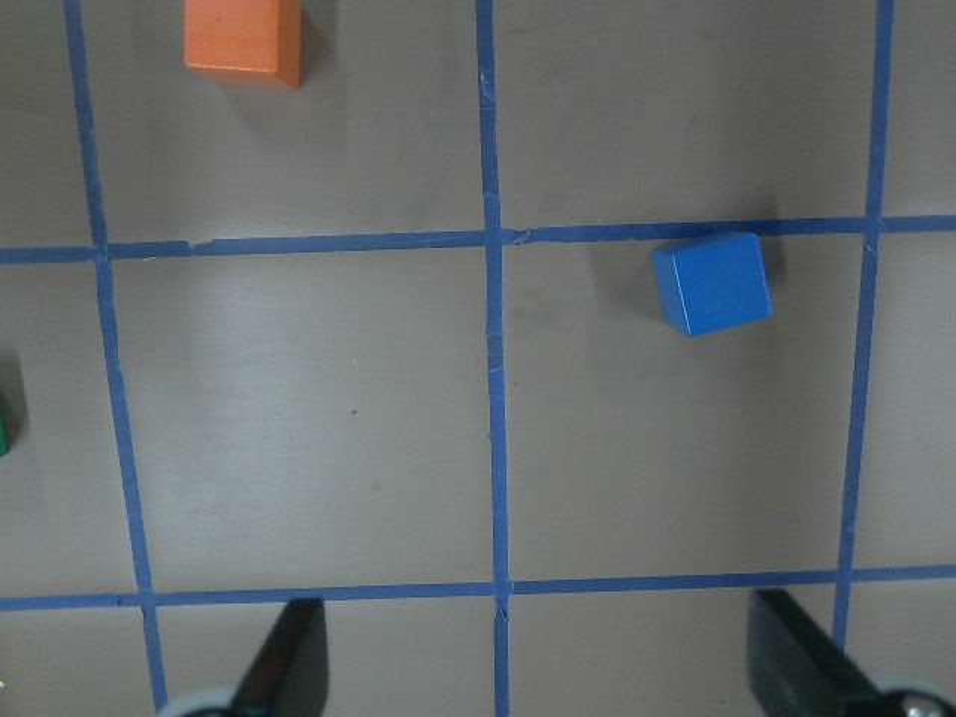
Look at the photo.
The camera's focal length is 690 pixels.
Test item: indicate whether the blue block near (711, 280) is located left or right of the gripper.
right
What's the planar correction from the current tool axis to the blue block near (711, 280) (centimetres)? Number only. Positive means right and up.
(11.7, 7.6)
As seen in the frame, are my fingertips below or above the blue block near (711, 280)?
below
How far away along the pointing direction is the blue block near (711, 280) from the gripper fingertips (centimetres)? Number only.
24.0
